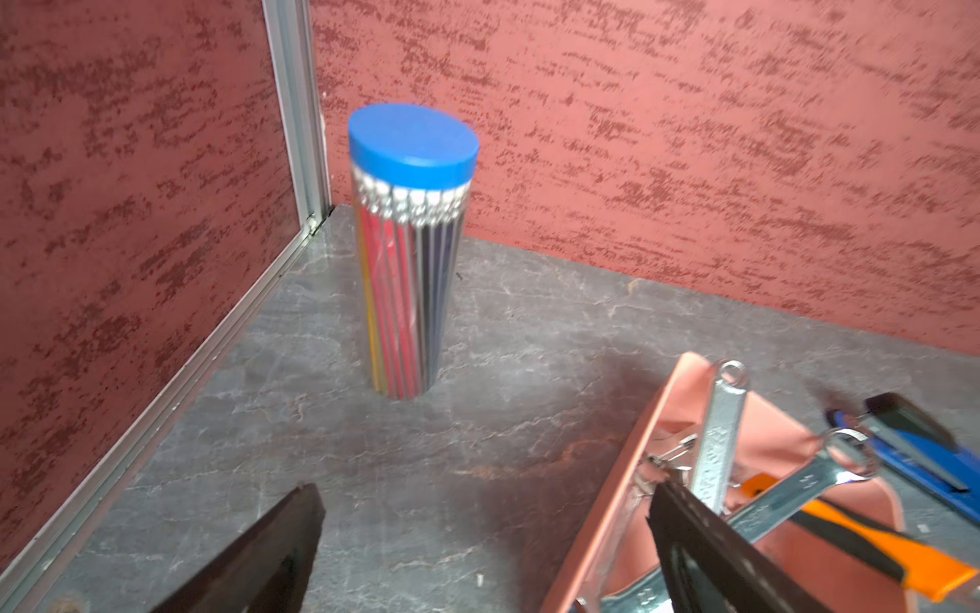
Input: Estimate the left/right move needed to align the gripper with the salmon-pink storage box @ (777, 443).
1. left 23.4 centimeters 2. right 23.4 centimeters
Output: 2
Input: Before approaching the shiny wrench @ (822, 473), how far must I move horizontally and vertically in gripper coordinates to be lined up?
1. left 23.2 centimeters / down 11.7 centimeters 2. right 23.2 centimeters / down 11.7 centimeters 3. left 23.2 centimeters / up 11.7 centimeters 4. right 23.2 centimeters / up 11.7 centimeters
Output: 2
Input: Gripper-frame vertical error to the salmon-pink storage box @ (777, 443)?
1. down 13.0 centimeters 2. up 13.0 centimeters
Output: 1
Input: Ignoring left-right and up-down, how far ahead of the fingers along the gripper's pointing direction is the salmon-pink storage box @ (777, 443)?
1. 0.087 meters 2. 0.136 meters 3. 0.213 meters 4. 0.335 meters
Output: 2
